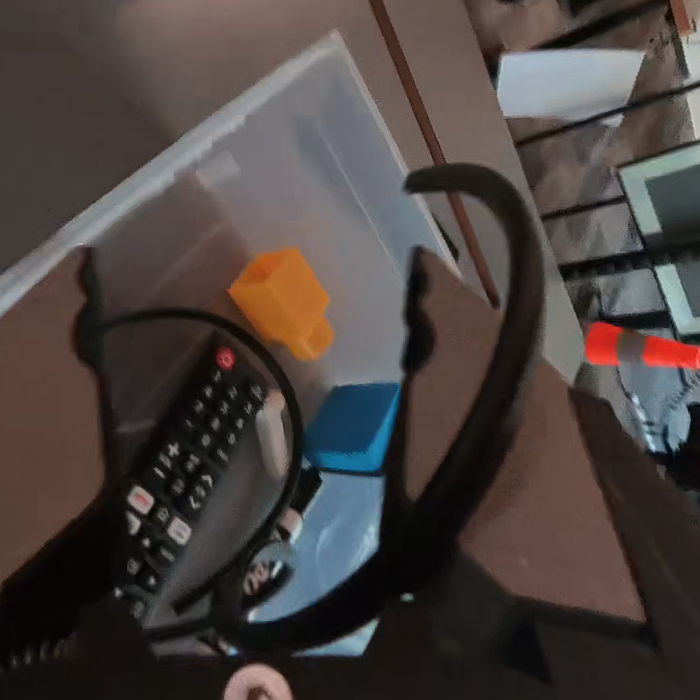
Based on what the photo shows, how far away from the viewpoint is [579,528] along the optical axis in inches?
3.03

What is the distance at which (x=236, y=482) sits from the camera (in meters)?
0.29

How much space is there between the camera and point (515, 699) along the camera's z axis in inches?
2.21

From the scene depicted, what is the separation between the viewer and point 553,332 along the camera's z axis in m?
0.67

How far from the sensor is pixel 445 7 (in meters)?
0.54

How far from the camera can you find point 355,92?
239 mm

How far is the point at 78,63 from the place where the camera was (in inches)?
9.55

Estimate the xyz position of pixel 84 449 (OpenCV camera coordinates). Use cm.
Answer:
(-3.6, 1.3, 7.5)

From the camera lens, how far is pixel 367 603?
8.5cm

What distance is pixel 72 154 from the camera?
23.8cm
